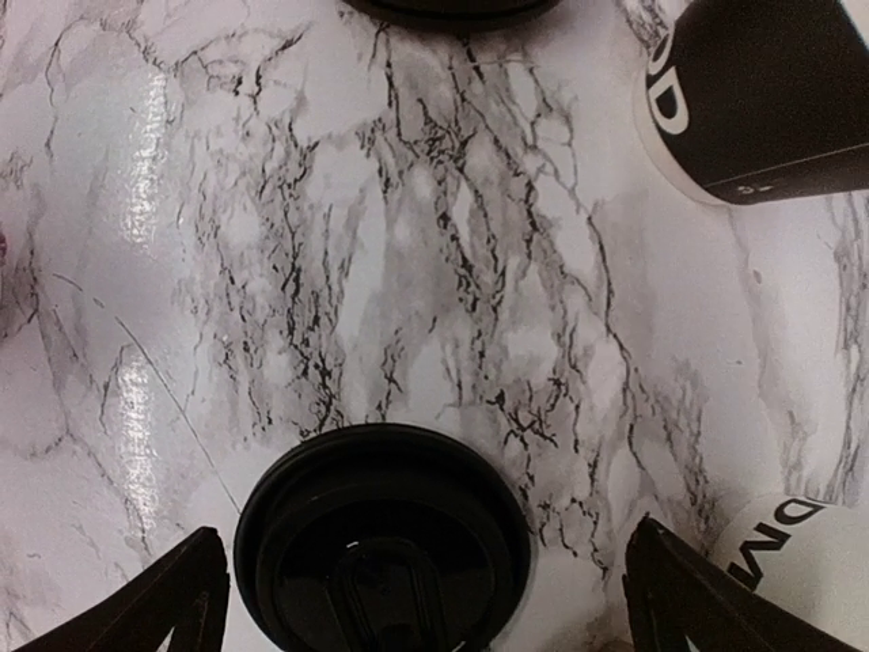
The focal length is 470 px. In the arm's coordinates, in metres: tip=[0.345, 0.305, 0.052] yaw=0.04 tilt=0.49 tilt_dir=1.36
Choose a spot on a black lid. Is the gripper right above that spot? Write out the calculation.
Black lid: pixel (382, 537)
Spot straight below the gripper: (417, 526)
Gap right in the picture ≈ -0.009 m
Gap up in the picture ≈ -0.002 m
Picture right, in the arm's axes = (cos(yaw), sin(yaw)) = (cos(0.04), sin(0.04)) = (0.999, 0.040)
Picture up, in the arm's axes = (-sin(yaw), cos(yaw)) = (-0.040, 0.999)
Move = gap right × picture right + gap up × picture up = -0.009 × (0.999, 0.040) + (-0.002) × (-0.040, 0.999) = (-0.009, -0.002) m
Target = tip + move = (0.345, 0.305) + (-0.009, -0.002) = (0.336, 0.303) m
Length of the move = √((-0.009)² + (-0.002)²) = 0.009 m
Lined up (within 0.02 m)? 0.009 < 0.02, so yes
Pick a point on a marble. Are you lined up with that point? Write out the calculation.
Marble: pixel (293, 220)
Spot straight below the gripper: (417, 526)
Gap right in the picture ≈ -0.033 m
Gap up in the picture ≈ 0.082 m
Picture right, in the arm's axes = (cos(yaw), sin(yaw)) = (cos(0.04), sin(0.04)) = (0.999, 0.040)
Picture up, in the arm's axes = (-sin(yaw), cos(yaw)) = (-0.040, 0.999)
Move = gap right × picture right + gap up × picture up = -0.033 × (0.999, 0.040) + 0.082 × (-0.040, 0.999) = (-0.036, 0.081) m
Target = tip + move = (0.345, 0.305) + (-0.036, 0.081) = (0.309, 0.386) m
Length of the move = √((-0.036)² + 0.081²) = 0.089 m
Lined up (within 0.02 m)? 0.089 ≥ 0.02, so no
